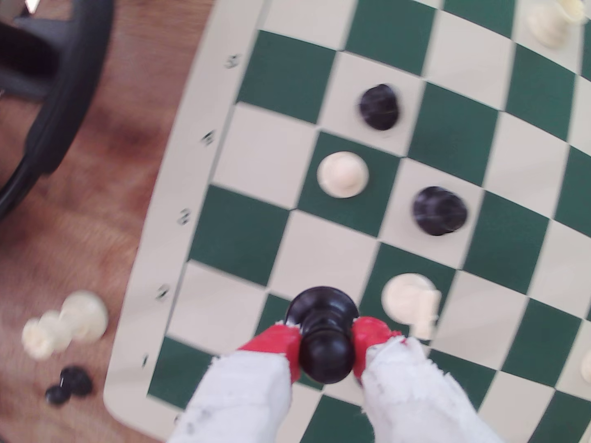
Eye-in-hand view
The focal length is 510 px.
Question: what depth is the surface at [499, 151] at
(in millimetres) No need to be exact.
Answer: 208 mm

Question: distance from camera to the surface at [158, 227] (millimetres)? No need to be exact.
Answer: 218 mm

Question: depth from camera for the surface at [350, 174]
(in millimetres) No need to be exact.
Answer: 204 mm

